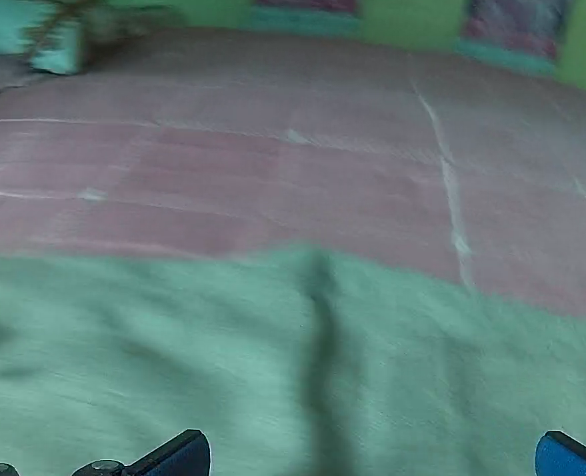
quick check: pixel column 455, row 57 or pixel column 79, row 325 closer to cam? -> pixel column 79, row 325
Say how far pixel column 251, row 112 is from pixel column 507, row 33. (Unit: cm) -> about 150.3 cm
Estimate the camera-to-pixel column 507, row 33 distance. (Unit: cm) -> about 165.6 cm
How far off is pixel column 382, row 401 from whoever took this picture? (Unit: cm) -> about 21.0 cm
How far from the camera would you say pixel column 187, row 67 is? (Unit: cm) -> about 77.9 cm
